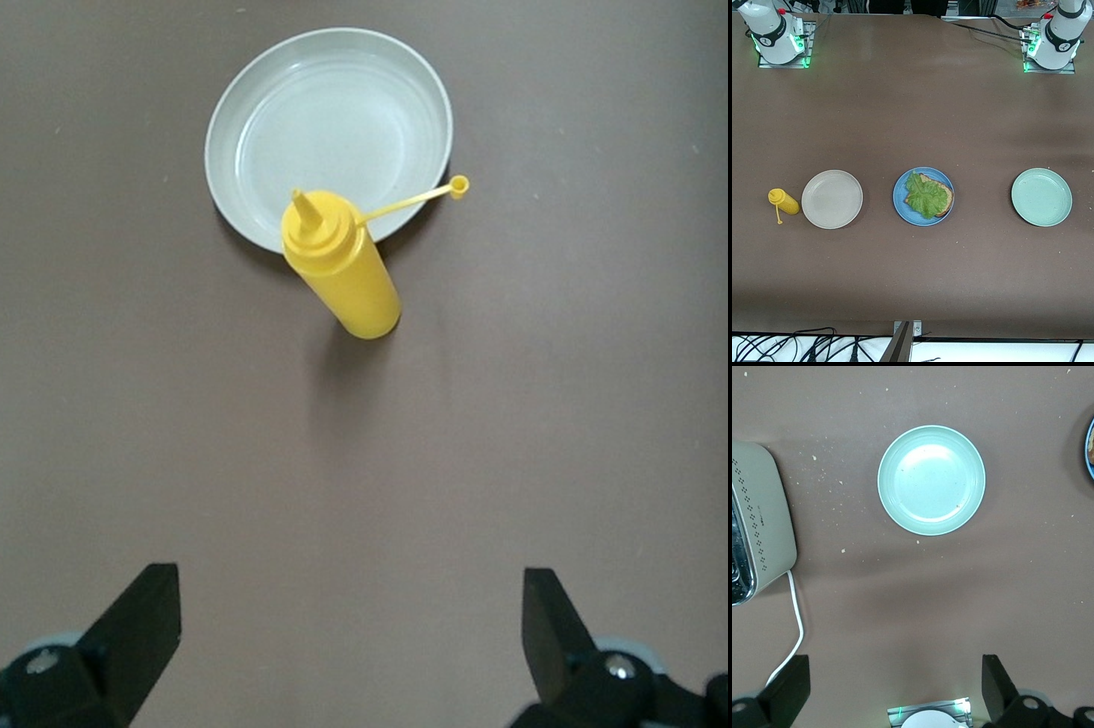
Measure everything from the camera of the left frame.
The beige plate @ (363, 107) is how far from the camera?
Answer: Judging by eye, the beige plate @ (363, 107) is 48.0 cm from the camera.
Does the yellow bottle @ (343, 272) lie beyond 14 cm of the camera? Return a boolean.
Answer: true
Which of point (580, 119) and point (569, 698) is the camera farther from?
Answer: As for point (580, 119) and point (569, 698), the farther away is point (580, 119).
